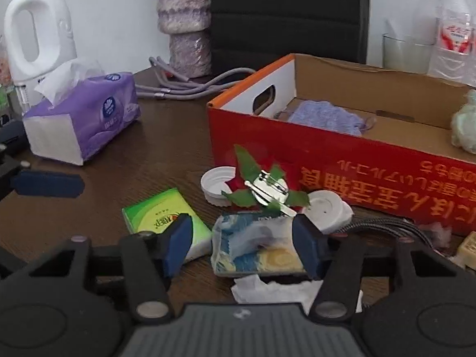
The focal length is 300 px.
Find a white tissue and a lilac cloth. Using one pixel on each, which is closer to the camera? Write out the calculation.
White tissue: pixel (57, 85), depth ≈ 29.8 cm
Lilac cloth: pixel (320, 114), depth ≈ 36.6 cm
Comparison: 29.8 < 36.6
Answer: white tissue
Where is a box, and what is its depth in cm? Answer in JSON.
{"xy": [404, 168], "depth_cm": 20.0}
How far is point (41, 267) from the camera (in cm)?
6.6
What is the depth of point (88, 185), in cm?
28.7
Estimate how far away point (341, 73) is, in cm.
41.1
